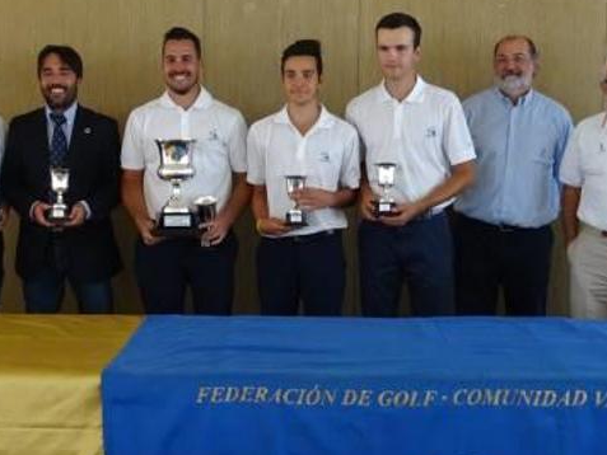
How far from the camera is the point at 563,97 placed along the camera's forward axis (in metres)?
4.82

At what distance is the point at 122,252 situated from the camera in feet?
16.2

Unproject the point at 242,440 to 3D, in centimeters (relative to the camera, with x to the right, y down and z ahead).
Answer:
(-14, 49, 225)

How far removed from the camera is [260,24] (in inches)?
187

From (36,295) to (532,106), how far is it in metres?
2.30

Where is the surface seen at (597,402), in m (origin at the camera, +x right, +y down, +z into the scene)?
(0.66, 0.39, 2.24)

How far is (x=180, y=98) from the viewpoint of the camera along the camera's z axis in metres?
4.11

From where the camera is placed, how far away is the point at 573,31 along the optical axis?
4765 mm

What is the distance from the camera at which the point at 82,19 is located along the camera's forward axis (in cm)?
478

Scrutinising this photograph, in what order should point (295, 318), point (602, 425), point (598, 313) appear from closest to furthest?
point (602, 425)
point (295, 318)
point (598, 313)

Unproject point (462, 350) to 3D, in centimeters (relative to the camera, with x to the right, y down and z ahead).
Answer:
(40, 31, 248)

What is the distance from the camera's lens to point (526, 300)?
14.0 feet

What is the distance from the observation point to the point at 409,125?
3.92m

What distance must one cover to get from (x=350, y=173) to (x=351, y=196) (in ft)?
0.31

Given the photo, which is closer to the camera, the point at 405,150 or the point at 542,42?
the point at 405,150

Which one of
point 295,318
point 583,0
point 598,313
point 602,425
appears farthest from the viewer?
point 583,0

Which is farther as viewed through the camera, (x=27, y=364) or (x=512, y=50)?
(x=512, y=50)

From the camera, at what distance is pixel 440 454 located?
2253mm

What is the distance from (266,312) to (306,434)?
179cm

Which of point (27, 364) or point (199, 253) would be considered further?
point (199, 253)

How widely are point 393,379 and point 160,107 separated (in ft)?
7.17

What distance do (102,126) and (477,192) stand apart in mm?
1641

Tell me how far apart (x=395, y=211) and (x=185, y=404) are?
5.57ft
